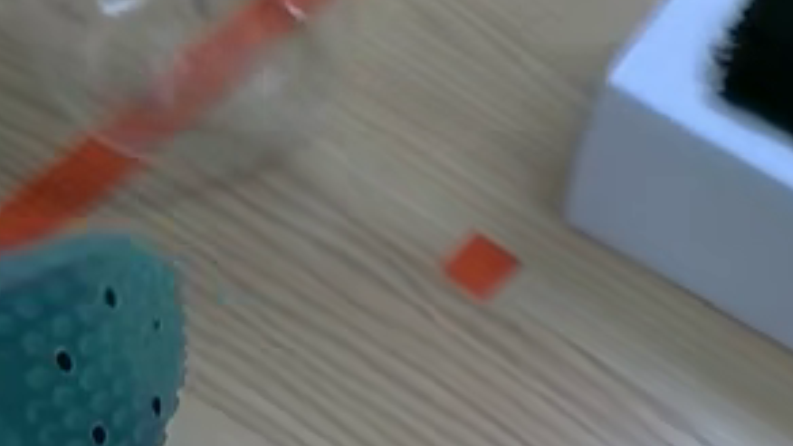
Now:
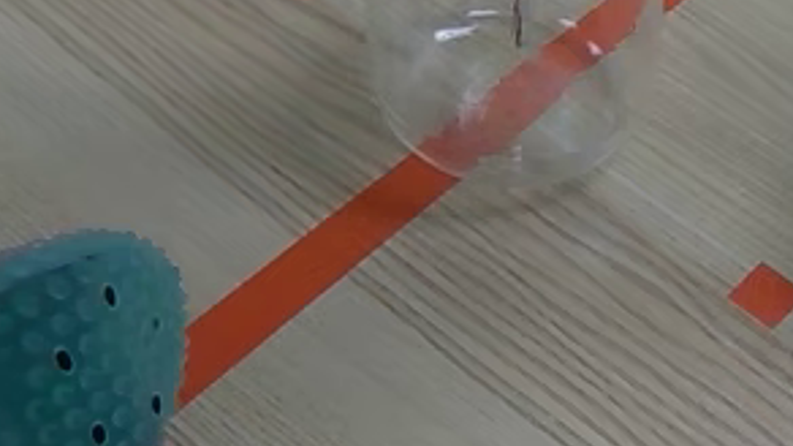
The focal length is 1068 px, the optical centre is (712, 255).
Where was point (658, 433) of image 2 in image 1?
[365, 418]
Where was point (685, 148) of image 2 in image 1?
[398, 115]
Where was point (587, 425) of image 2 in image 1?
[290, 415]
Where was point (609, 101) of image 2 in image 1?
[310, 69]
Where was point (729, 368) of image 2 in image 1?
[440, 345]
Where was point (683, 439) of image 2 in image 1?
[391, 422]
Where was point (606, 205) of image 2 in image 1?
[312, 181]
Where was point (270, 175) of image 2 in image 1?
out of view
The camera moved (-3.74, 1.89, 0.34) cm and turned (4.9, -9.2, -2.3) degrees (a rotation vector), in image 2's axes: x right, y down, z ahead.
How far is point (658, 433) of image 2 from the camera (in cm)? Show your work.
Same point in image 1: (365, 418)
Lens distortion: small
Corrected for the turn = (365, 418) rotated by (-4.9, 9.2, 2.3) degrees = (535, 494)
Parallax in x = 535 - 658 = -123 px
Pixels from centre = 535 - 712 = -177 px
Depth = (focal length * move right - pixels from centre * move ahead) / parallax = (1068 * (-3.74) - (-177) * 0.34) / (-123) = (-3994.32 - (-60.18)) / (-123) = -3934.14 / (-123) = 32.0 cm
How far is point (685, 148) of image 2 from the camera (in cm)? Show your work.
Same point in image 1: (398, 115)
Lens distortion: small
Corrected for the turn = (398, 115) rotated by (-4.9, 9.2, 2.3) degrees = (583, 202)
Parallax in x = 583 - 685 = -102 px
Pixels from centre = 583 - 712 = -129 px
Depth = (focal length * move right - pixels from centre * move ahead) / parallax = (1068 * (-3.74) - (-129) * 0.34) / (-102) = (-3994.32 - (-43.86)) / (-102) = -3950.46 / (-102) = 38.7 cm
